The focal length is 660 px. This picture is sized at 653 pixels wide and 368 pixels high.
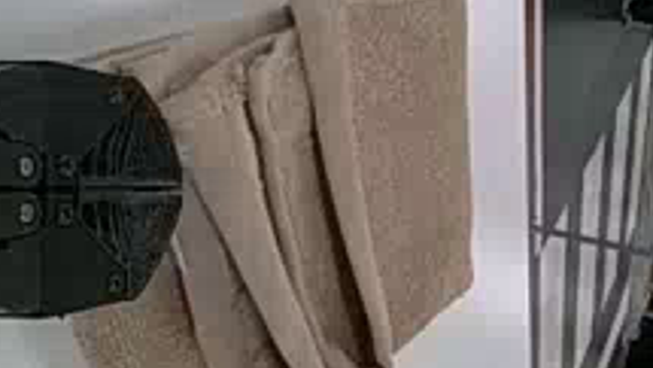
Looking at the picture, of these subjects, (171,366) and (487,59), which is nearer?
(171,366)

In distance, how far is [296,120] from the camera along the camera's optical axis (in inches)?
9.74

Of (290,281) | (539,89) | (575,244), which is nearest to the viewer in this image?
(290,281)

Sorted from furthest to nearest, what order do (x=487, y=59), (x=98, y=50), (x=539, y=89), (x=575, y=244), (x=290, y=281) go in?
(x=575, y=244), (x=539, y=89), (x=487, y=59), (x=290, y=281), (x=98, y=50)

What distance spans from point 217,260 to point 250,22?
8.6 centimetres

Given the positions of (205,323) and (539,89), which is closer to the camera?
(205,323)

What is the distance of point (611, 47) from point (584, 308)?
84.86 inches

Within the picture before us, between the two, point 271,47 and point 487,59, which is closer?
point 271,47

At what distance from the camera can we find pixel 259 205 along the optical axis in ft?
0.758

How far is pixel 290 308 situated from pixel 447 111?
5.38 inches

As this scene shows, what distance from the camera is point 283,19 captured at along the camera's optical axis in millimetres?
257

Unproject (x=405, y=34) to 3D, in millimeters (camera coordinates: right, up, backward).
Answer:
(35, 65, -284)

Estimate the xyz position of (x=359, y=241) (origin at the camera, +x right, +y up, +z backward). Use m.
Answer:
(0.014, -0.024, -0.271)

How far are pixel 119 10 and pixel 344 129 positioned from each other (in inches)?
3.54

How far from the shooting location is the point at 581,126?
407.8 cm

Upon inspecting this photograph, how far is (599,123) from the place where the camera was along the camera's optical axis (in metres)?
4.495

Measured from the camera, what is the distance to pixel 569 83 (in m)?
3.705

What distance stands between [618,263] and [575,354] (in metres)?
1.392

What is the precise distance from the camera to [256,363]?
25.1 cm

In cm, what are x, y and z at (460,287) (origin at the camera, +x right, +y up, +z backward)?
(7.4, -5.7, -35.6)

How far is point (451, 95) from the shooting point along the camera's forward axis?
0.321m

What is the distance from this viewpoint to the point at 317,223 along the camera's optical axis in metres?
0.266

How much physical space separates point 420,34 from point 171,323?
6.33 inches
